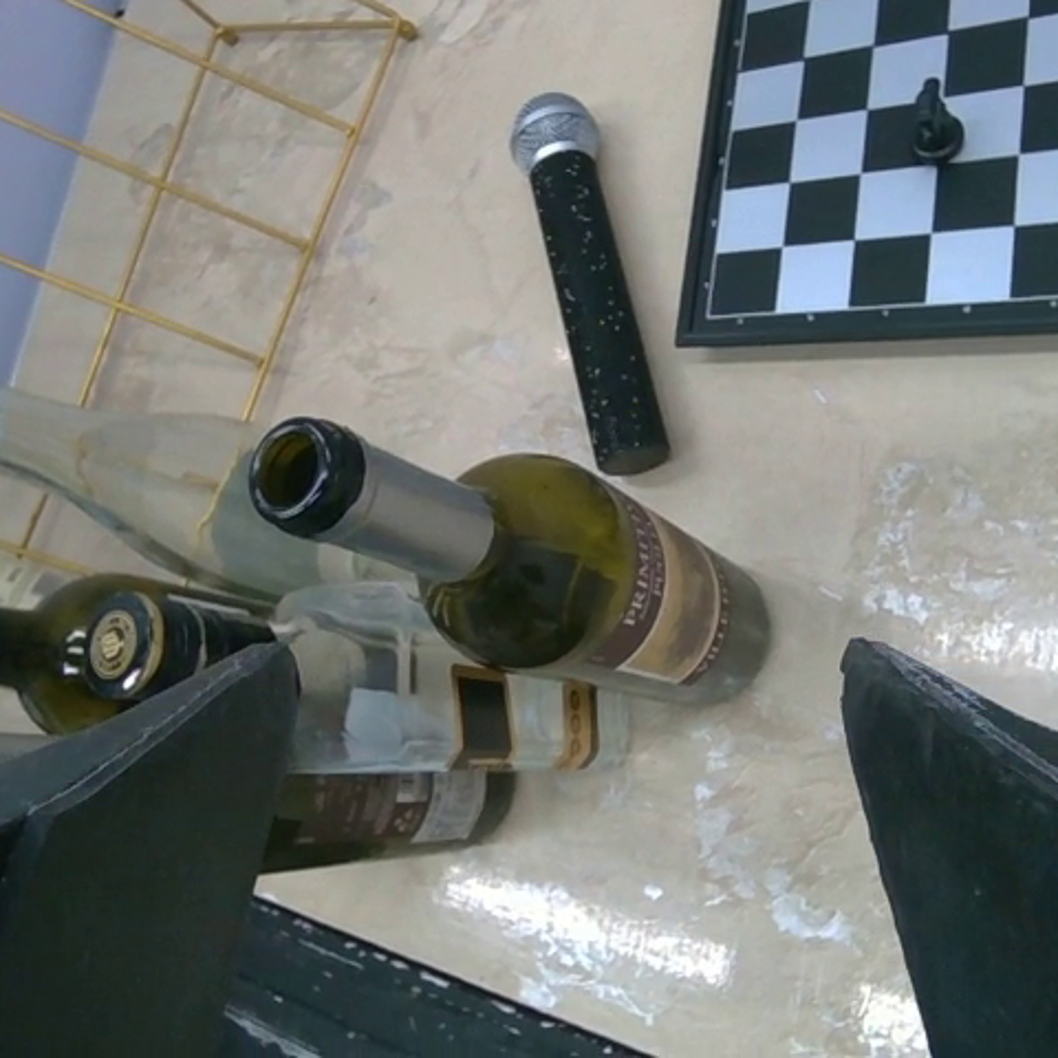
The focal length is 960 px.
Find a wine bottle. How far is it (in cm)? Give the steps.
Position in the image: (576, 589)
Opposite edges: (489, 664), (528, 456)
Size in pixels = sqrt((528 - 489)^2 + (664 - 456)^2) = 212 px
True size ≈ 6.8 cm
Depth = focal length * true size / size in pixels = 960 * 6.8 / 212 = 30.8 cm
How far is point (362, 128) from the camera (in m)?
0.667
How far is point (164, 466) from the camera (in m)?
0.383
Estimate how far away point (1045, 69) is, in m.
0.437
